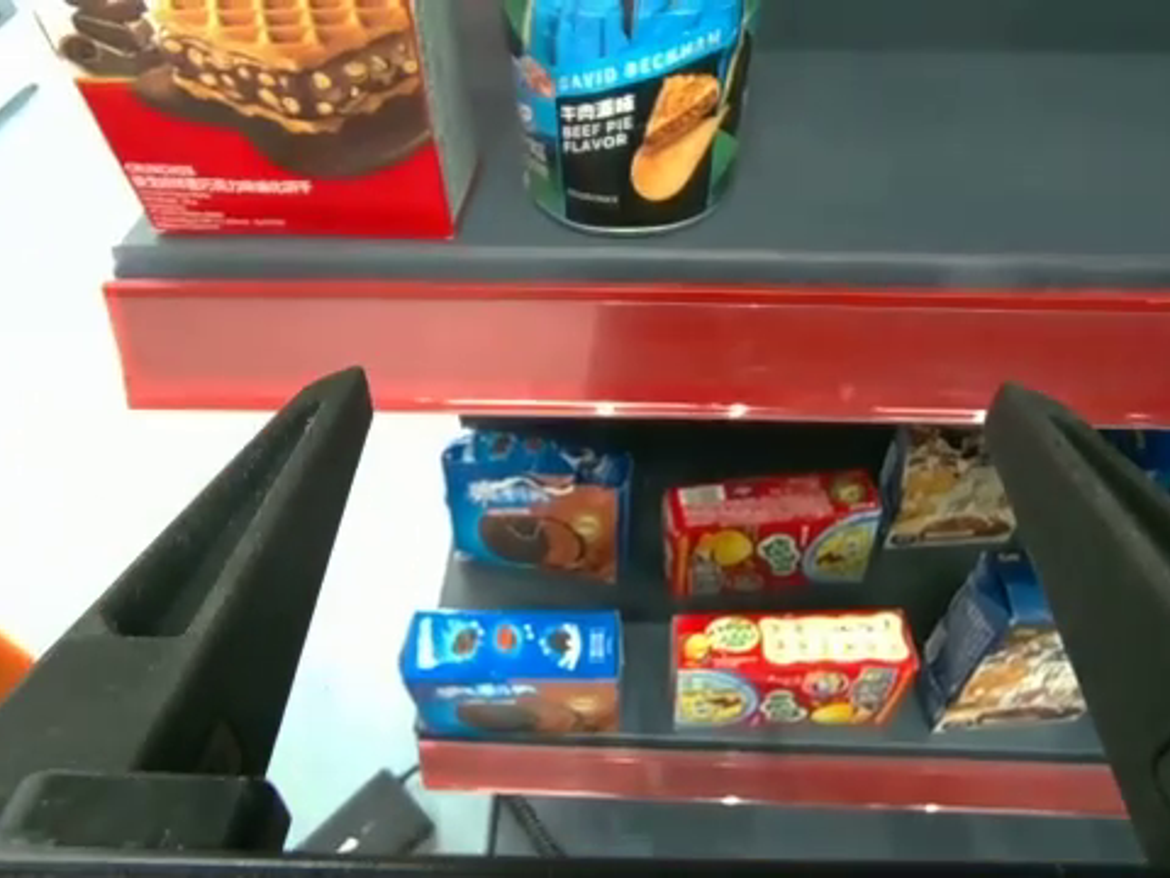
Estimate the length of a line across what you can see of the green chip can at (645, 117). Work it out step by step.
True size: about 5.8 cm
Edges: (522, 117), (734, 117)
Size in the image = 734 - 522 = 212 px
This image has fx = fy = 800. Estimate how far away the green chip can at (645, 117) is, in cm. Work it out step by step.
Depth = focal length * true size / size in the image = 800 * 5.8 / 212 = 21.9 cm
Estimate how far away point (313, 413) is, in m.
0.112
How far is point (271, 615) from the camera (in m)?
0.092
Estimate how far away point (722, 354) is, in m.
0.230
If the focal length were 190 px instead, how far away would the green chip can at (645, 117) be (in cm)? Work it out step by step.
Depth = focal length * true size / size in the image = 190 * 5.8 / 212 = 5.2 cm
